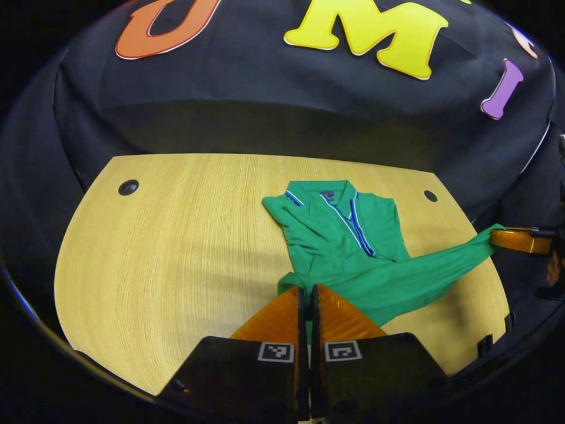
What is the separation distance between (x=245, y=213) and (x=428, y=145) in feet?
1.625

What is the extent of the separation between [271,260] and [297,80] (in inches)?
13.09

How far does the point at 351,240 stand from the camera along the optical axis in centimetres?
30.4

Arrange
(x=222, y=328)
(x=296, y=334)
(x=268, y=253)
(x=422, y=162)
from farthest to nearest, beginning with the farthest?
(x=422, y=162) > (x=268, y=253) > (x=222, y=328) > (x=296, y=334)

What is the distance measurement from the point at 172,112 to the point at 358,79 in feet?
1.150

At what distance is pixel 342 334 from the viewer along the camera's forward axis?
0.229 feet

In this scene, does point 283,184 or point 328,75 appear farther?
point 283,184

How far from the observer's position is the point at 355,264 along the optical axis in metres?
0.278

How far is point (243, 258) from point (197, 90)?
0.332 meters

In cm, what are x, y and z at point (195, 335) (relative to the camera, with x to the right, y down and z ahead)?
(-13.3, 19.3, 19.1)

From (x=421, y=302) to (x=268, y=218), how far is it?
31.0cm

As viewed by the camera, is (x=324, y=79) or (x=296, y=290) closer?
(x=296, y=290)

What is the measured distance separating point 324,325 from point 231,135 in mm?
393

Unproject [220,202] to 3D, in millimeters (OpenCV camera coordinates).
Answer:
(-114, -19, 332)

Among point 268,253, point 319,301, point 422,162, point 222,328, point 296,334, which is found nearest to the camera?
point 296,334

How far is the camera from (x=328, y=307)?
102mm

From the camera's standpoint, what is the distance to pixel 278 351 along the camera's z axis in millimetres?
55

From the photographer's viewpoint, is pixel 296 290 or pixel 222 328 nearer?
pixel 296 290

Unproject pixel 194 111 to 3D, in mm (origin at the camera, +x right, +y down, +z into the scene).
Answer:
(-178, -216, 284)

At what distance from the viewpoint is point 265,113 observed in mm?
311

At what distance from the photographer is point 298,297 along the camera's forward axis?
0.387 ft

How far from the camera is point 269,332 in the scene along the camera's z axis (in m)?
0.076

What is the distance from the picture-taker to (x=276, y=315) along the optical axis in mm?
94
